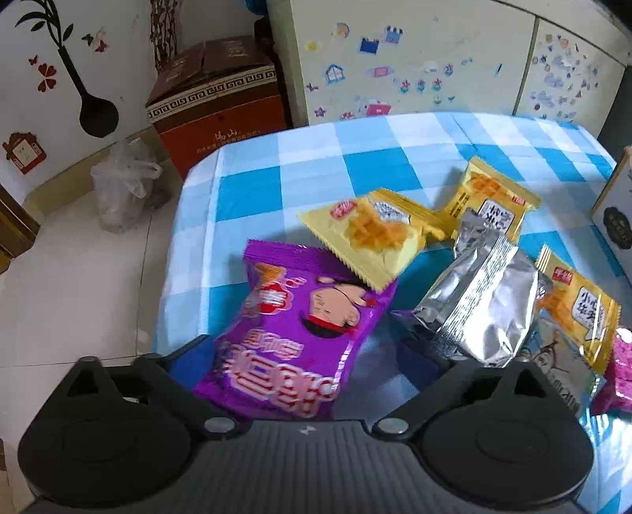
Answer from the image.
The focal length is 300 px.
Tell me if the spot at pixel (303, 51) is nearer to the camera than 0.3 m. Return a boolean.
true
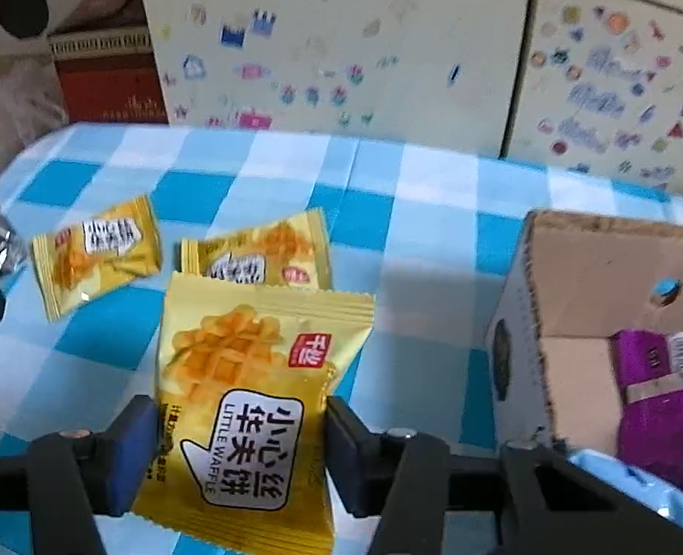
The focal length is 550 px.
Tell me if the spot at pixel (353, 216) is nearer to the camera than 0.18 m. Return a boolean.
false
